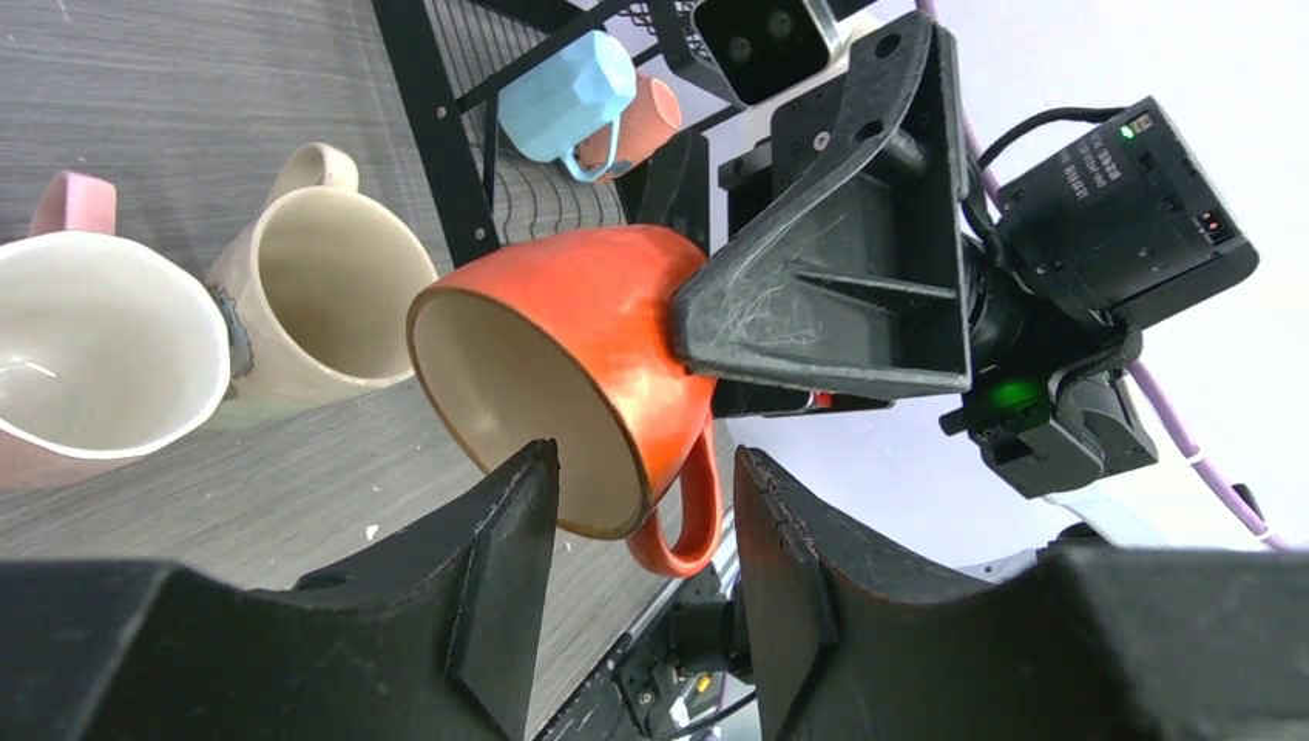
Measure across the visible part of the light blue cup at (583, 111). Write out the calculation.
Actual size ≈ 12.1 cm
Edge pixels: (521, 152), (635, 78)
Apparent size = sqrt((635 - 521)^2 + (152 - 78)^2) = 136 px
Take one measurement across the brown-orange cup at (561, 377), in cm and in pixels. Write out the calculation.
Actual size ≈ 6.5 cm
Edge pixels: (551, 236), (574, 532)
Apparent size = sqrt((574 - 551)^2 + (532 - 236)^2) = 297 px
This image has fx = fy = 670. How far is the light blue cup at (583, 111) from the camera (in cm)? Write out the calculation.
Distance from the camera = focal length * actual size / apparent size = 670 * 12.1 / 136 = 59.6 cm
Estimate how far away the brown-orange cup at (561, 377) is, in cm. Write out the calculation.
Distance from the camera = focal length * actual size / apparent size = 670 * 6.5 / 297 = 14.7 cm
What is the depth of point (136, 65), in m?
0.37
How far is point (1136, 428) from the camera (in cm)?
26.9
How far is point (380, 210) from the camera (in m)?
0.32
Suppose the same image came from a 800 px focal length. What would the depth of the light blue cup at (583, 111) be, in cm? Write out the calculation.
Distance from the camera = focal length * actual size / apparent size = 800 * 12.1 / 136 = 71.2 cm
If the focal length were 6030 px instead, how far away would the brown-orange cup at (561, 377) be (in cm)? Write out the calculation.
Distance from the camera = focal length * actual size / apparent size = 6030 * 6.5 / 297 = 132.0 cm
